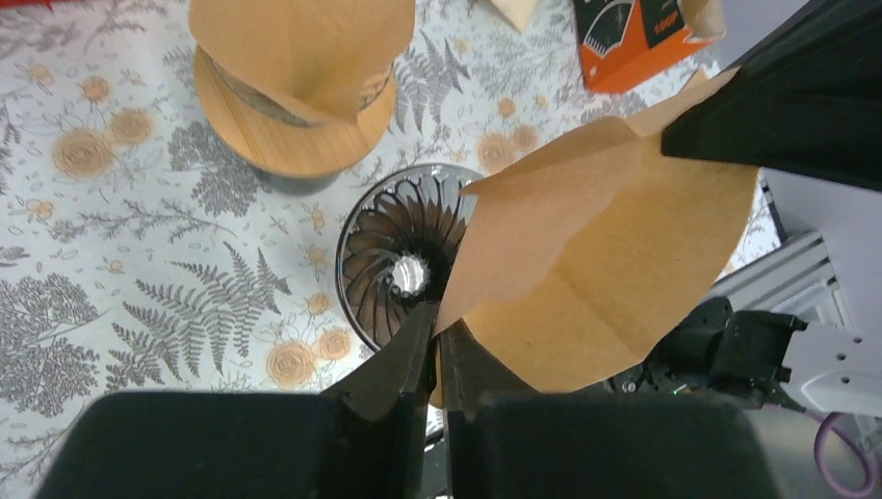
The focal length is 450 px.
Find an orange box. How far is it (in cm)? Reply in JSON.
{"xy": [641, 35], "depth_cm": 43.8}
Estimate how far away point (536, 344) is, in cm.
15.3
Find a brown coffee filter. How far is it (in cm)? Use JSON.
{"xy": [607, 224], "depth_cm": 15.7}
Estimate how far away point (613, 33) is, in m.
0.47
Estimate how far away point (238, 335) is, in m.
0.38
